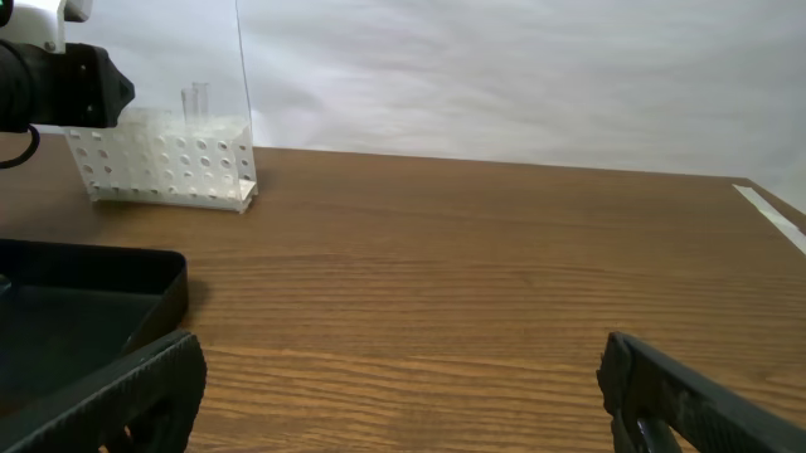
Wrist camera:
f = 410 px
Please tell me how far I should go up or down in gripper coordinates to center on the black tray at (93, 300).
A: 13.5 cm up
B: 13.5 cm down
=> B
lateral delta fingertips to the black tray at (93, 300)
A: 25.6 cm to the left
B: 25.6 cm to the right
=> A
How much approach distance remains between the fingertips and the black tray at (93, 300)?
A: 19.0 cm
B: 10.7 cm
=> A
